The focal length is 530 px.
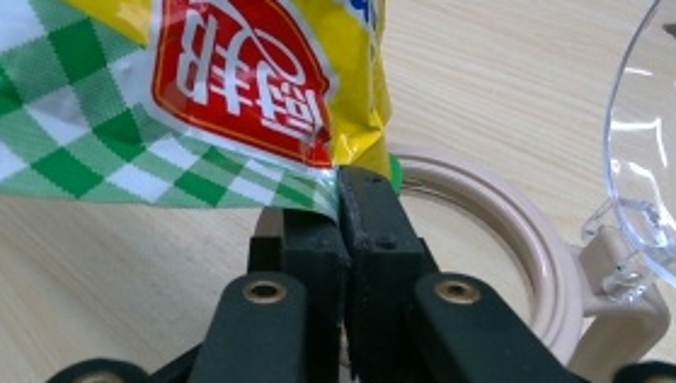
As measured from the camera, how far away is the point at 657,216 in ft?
0.418

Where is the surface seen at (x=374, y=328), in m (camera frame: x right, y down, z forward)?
(0.005, 0.020, 0.080)

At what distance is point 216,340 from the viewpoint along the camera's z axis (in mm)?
61

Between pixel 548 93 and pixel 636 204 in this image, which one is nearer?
pixel 636 204

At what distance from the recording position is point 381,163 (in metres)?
0.131

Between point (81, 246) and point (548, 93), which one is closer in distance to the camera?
point (81, 246)

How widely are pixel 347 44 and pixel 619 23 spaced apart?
1.362 feet

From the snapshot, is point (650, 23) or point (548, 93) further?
point (548, 93)

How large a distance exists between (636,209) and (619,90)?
0.029 meters

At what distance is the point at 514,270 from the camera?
0.146 m

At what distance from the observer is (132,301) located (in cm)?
21.7

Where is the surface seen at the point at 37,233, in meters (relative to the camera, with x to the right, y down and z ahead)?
(-0.141, 0.020, 0.235)

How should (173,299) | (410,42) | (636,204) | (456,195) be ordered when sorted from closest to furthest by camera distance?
(636,204)
(456,195)
(173,299)
(410,42)

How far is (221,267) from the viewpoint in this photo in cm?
23.5

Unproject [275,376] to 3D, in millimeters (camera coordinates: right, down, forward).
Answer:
(-7, 20, 57)

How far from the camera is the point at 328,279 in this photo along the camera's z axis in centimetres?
8.0

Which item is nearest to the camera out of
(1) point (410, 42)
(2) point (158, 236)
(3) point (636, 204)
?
(3) point (636, 204)

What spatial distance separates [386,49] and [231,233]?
196mm

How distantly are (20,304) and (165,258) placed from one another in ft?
0.204

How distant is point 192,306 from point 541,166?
205mm

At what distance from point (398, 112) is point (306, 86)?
0.774 ft

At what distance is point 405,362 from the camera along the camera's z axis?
0.264ft

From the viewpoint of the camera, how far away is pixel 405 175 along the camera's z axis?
0.157 meters
